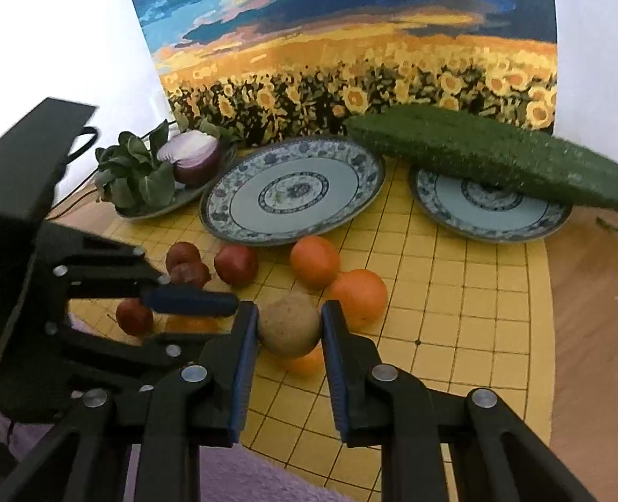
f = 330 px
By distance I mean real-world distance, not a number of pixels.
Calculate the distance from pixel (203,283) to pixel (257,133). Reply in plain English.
Measured point to point, pixel (203,283) and pixel (257,133) are 23.9 cm apart.
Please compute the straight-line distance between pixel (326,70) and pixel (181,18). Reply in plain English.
The estimated distance from pixel (181,18) to pixel (326,70) is 19.9 cm.
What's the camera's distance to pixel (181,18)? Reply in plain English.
From the viewpoint of this photo, pixel (181,18) is 31.0 cm away.
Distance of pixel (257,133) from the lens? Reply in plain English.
The distance between the lens and pixel (257,133) is 39.9 cm.
